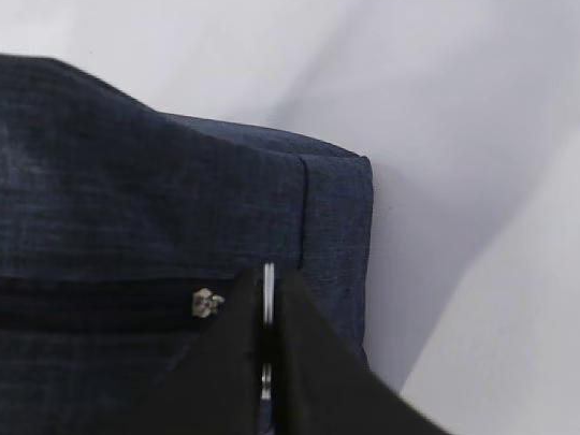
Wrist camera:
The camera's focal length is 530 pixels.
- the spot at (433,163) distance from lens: 10 inches.
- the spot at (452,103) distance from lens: 10 inches.
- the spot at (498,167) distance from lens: 9 inches.
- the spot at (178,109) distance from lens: 13 inches.
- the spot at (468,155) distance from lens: 10 inches.
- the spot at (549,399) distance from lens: 8 inches.
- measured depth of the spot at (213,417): 3 inches.
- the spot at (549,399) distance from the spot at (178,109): 10 inches.
